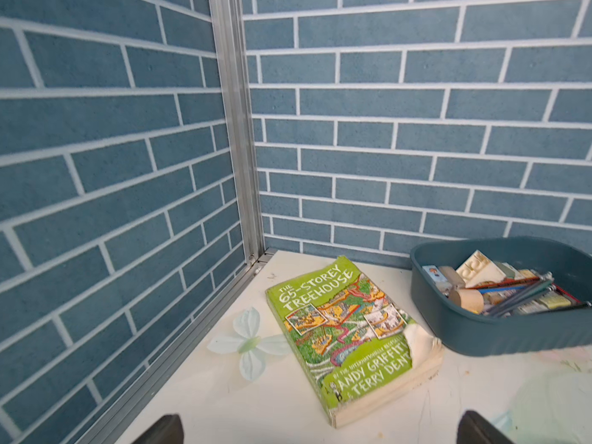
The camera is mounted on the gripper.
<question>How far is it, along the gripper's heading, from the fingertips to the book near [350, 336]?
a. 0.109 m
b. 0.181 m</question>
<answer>b</answer>
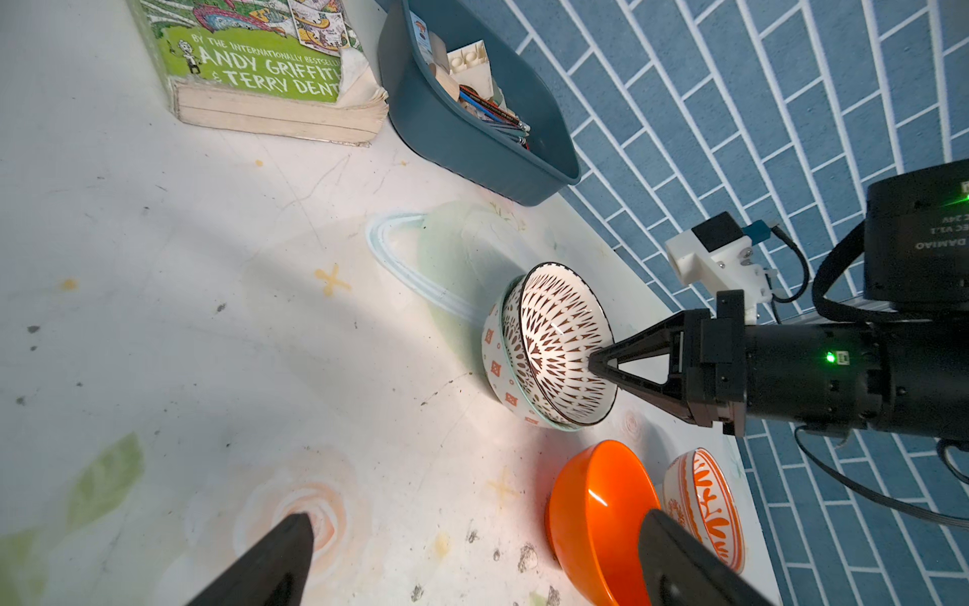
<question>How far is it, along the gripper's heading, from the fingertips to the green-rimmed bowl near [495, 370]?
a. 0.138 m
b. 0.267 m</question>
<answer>a</answer>
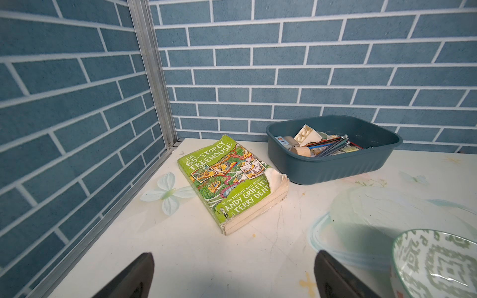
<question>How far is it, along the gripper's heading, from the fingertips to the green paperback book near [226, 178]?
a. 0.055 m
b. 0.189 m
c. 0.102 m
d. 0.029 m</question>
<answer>b</answer>
